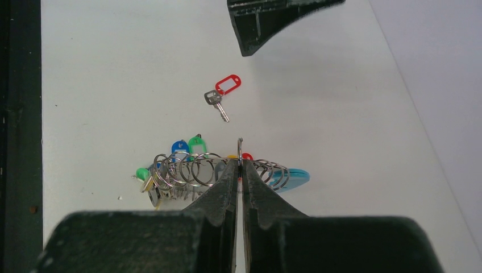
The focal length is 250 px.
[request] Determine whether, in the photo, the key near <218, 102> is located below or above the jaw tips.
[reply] In the photo, the key near <218, 102> is above the jaw tips.
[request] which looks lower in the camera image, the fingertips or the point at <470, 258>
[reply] The point at <470, 258> is lower in the camera image.
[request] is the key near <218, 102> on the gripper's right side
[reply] nope
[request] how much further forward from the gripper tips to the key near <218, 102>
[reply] Looks like 7 inches.
